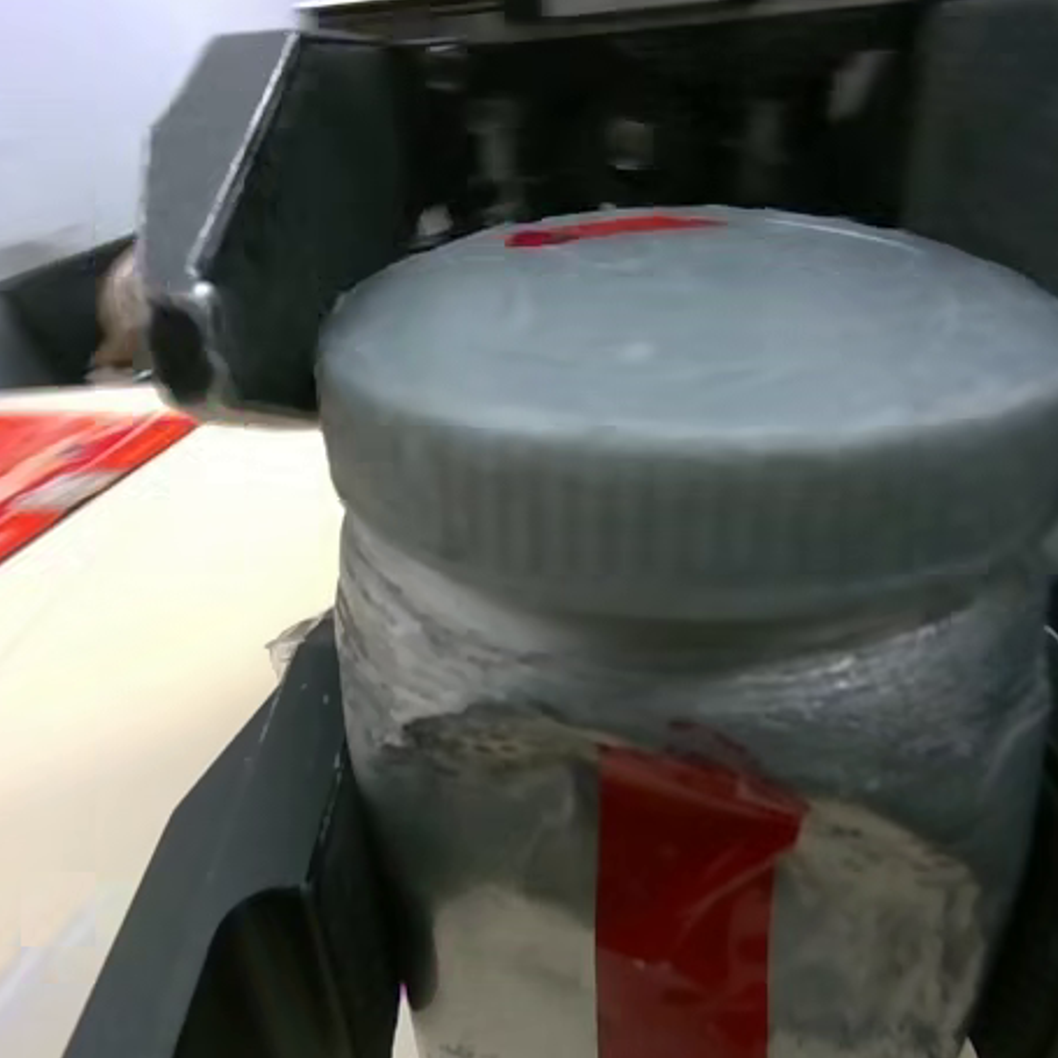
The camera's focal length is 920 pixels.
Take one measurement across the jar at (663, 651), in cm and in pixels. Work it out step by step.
Actual span ≈ 4.7 cm
Edge pixels: (340, 651), (1042, 651)
Span in pixels = 1042 - 340 = 702 px
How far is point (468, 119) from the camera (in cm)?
9.3
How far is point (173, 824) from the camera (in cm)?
6.2
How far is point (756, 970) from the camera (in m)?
0.059
